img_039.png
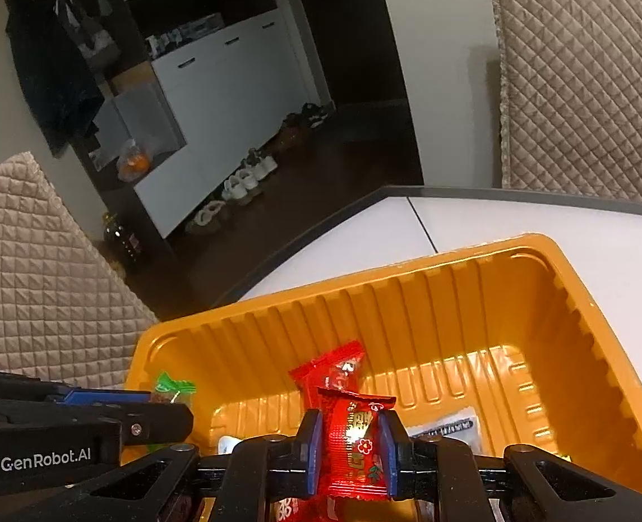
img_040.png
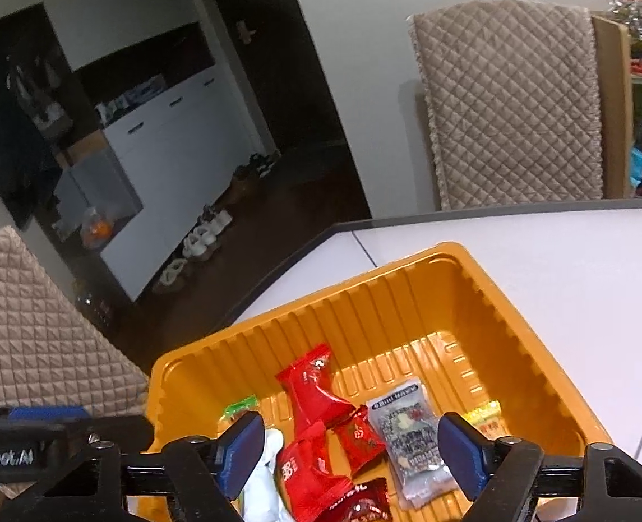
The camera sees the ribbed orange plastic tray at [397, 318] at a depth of 13 in.
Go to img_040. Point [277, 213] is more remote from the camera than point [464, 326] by 84 in.
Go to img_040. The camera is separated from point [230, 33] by 107 in.
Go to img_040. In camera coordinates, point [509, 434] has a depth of 9 in.
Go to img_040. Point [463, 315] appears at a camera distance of 12 in.
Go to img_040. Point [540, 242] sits 15 in from the camera.
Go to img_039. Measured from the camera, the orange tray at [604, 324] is 6 in away.
